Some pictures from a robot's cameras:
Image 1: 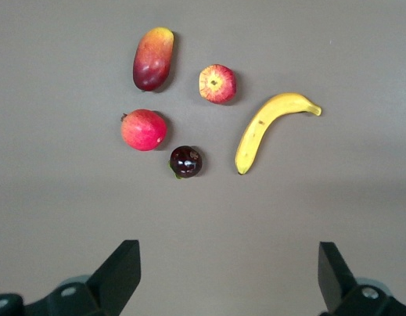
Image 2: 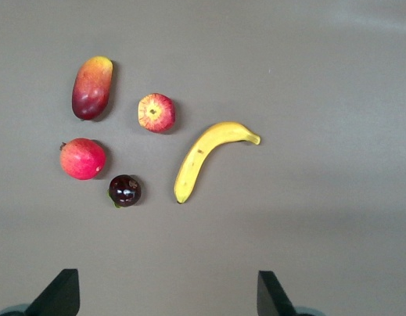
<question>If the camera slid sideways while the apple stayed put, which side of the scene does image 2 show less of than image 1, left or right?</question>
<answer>left</answer>
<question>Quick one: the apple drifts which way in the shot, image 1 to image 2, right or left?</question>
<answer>left</answer>
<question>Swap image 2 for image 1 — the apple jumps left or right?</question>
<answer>right</answer>
